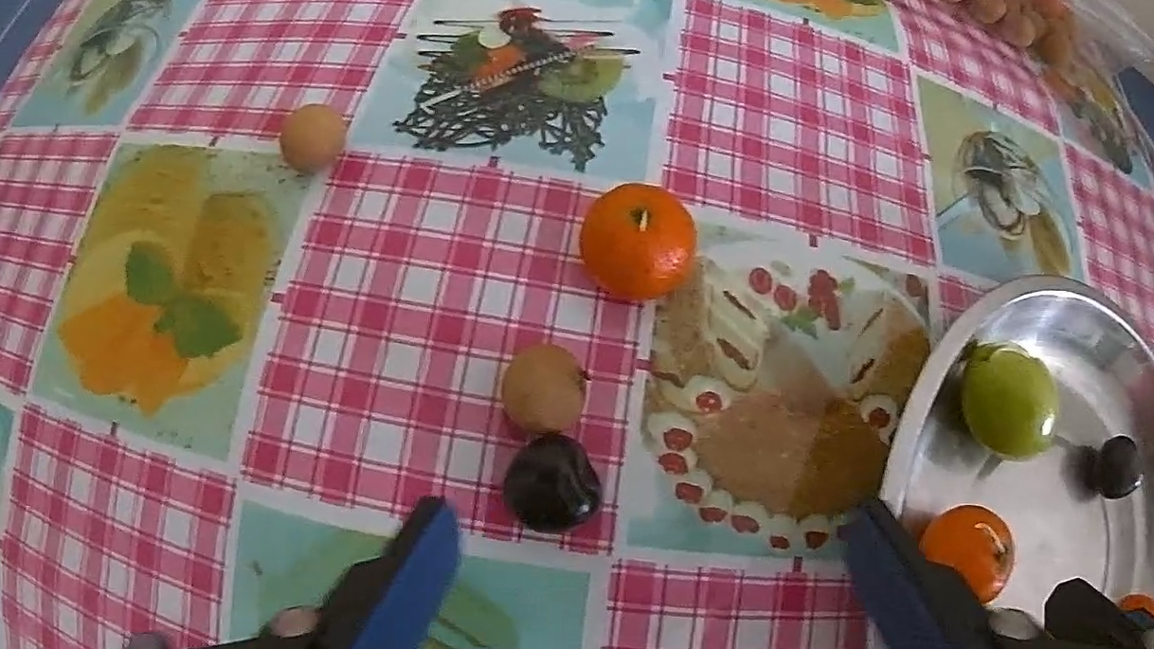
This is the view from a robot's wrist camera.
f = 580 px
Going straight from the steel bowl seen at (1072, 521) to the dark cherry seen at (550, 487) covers 24 cm.
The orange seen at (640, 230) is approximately 4 cm in width.
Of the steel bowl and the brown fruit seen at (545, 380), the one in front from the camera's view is the brown fruit.
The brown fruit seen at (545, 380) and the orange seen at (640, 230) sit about 5 cm from each other.
